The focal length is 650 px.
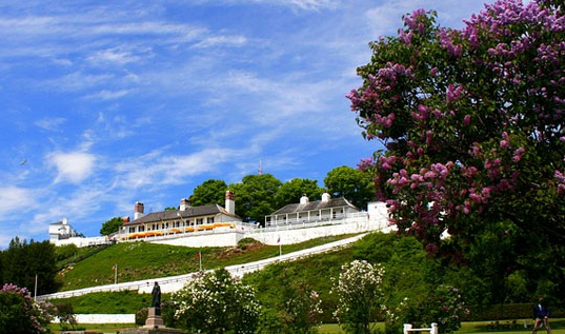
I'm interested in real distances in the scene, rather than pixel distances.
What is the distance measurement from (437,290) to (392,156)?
85.2 feet

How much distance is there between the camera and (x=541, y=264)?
27.1ft

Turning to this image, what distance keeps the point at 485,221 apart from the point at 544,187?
2.91ft

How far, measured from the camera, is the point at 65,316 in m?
48.8

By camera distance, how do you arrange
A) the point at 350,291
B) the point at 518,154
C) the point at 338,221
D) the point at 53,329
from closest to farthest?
the point at 518,154 < the point at 350,291 < the point at 53,329 < the point at 338,221

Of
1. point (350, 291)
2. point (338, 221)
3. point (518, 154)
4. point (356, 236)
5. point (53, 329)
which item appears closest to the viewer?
point (518, 154)

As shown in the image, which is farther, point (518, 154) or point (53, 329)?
point (53, 329)

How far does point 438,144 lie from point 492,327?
27.5 m

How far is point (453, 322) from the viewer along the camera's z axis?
3135 centimetres

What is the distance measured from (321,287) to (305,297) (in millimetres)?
15951

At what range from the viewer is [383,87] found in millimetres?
8087

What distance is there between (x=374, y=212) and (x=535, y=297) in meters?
46.8

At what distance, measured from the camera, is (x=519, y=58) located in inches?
291

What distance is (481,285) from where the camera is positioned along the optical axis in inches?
1305

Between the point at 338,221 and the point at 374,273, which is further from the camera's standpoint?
the point at 338,221

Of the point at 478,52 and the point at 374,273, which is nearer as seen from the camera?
the point at 478,52

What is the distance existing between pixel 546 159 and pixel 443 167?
120 cm

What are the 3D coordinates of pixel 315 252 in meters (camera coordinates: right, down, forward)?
(3.08, 8.21, 63.11)

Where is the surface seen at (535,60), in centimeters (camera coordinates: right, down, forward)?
(274, -116, 736)

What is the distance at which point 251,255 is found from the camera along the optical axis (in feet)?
250

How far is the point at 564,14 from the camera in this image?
25.4ft

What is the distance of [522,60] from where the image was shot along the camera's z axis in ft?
24.3

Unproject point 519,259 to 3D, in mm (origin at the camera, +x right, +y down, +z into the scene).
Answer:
(3071, 1210, 8779)
